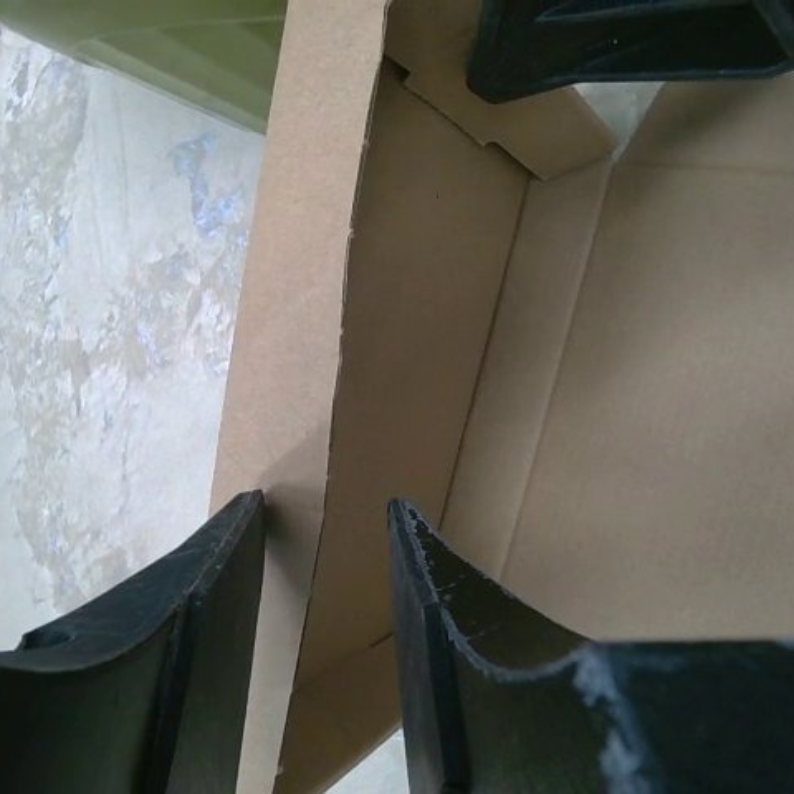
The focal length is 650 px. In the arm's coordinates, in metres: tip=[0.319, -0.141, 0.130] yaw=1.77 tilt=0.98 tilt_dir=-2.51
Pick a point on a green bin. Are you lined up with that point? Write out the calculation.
Green bin: pixel (207, 53)
Going straight down, the gripper lands at: (327, 508)
Offset right in the picture ≈ -0.055 m
Offset up in the picture ≈ 0.128 m
Picture right, in the arm's axes = (cos(yaw), sin(yaw)) = (cos(1.77), sin(1.77)) = (-0.198, 0.980)
Picture up, in the arm's axes = (-sin(yaw), cos(yaw)) = (-0.980, -0.198)
Move = offset right × picture right + offset up × picture up = -0.055 × (-0.198, 0.980) + 0.128 × (-0.980, -0.198) = (-0.115, -0.079) m
New position = tip + move = (0.319, -0.141) + (-0.115, -0.079) = (0.204, -0.220) m
Length of the move = √((-0.115)² + (-0.079)²) = 0.140 m
Lined up (within 0.02 m)? 0.140 ≥ 0.02, so no
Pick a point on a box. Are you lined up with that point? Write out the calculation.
Box: pixel (611, 368)
Going straight down, the gripper lands at: (327, 508)
Offset right in the picture ≈ 0.042 m
Offset up in the picture ≈ 0.038 m
Picture right, in the arm's axes = (cos(yaw), sin(yaw)) = (cos(1.77), sin(1.77)) = (-0.198, 0.980)
Picture up, in the arm's axes = (-sin(yaw), cos(yaw)) = (-0.980, -0.198)
Move = offset right × picture right + offset up × picture up = 0.042 × (-0.198, 0.980) + 0.038 × (-0.980, -0.198) = (-0.046, 0.034) m
New position = tip + move = (0.319, -0.141) + (-0.046, 0.034) = (0.273, -0.107) m
Length of the move = √((-0.046)² + 0.034²) = 0.057 m
Lined up (within 0.02 m)? 0.057 ≥ 0.02, so no
